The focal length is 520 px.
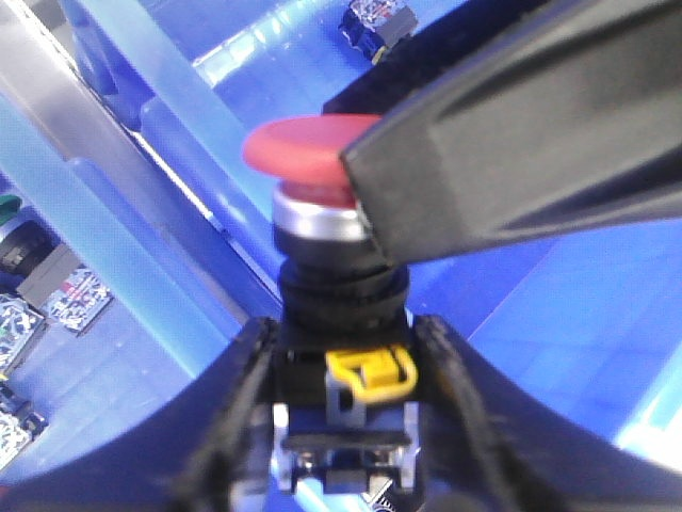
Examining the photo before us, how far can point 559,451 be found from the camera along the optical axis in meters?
0.064

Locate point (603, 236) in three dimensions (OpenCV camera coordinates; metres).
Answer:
(0.171, 0.003, 0.344)

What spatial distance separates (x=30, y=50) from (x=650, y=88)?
1.189ft

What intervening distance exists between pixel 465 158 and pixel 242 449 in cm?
5.5

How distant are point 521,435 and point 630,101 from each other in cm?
4.4

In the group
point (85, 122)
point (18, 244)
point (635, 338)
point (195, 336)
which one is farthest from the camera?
point (85, 122)

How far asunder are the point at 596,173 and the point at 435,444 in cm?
5.5

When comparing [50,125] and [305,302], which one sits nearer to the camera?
[305,302]

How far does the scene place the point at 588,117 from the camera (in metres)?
0.065

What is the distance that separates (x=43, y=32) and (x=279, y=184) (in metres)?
0.309

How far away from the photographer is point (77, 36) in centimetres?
26.7

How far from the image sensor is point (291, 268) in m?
0.106

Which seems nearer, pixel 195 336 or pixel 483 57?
pixel 483 57

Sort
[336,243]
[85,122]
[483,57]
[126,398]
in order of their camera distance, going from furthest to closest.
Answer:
[85,122] > [126,398] > [336,243] > [483,57]

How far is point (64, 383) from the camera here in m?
0.294

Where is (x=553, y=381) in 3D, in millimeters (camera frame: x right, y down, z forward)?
(101, 71, 252)

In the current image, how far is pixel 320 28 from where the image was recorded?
366 millimetres

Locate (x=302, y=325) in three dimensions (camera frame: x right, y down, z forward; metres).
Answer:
(-0.008, 0.019, 0.107)

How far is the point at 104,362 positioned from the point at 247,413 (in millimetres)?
251

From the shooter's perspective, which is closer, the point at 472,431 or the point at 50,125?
the point at 472,431

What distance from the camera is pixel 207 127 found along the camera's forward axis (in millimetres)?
188

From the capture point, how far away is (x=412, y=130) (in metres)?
0.069

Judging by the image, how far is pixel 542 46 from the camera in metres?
0.064
